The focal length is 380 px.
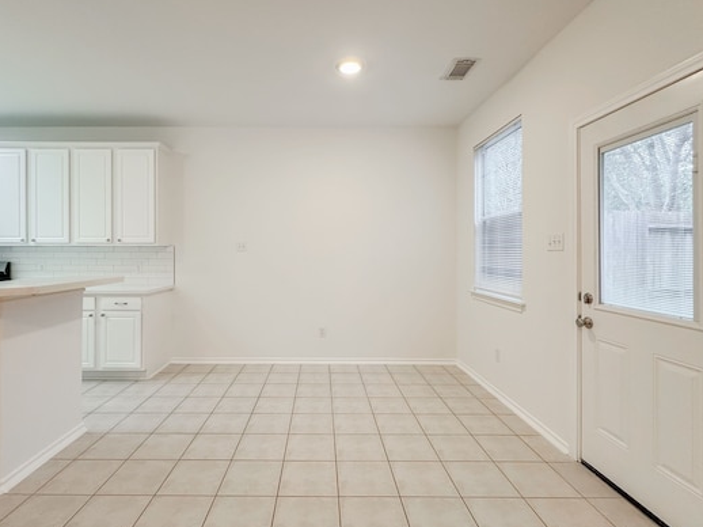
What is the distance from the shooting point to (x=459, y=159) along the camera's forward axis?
454 centimetres

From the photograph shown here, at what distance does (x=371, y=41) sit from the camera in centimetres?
264

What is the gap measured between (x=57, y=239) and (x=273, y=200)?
236 centimetres

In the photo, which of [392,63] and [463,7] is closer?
[463,7]

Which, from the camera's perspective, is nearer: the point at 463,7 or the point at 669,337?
the point at 669,337

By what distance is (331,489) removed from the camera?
2.06m

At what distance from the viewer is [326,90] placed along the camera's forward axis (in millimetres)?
3414

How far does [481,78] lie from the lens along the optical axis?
3.29 meters

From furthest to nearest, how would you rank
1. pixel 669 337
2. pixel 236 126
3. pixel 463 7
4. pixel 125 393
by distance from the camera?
pixel 236 126
pixel 125 393
pixel 463 7
pixel 669 337

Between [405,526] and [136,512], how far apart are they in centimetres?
131

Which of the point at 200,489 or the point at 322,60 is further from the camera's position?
the point at 322,60

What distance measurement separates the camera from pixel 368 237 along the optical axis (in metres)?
4.53

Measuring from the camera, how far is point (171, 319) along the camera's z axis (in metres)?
4.30

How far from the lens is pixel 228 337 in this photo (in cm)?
441

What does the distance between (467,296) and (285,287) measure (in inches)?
81.3

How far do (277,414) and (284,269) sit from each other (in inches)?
72.7

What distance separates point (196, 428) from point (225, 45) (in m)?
2.78

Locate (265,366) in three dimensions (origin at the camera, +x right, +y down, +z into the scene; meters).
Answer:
(-1.01, 1.19, 4.35)

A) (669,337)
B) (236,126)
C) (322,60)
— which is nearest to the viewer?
(669,337)

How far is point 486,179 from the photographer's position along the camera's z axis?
157 inches

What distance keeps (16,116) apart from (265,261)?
121 inches

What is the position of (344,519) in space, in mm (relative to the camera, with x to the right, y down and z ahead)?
(-43, 1231, 1828)

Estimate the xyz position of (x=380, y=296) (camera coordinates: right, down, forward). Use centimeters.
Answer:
(33, 40, 454)
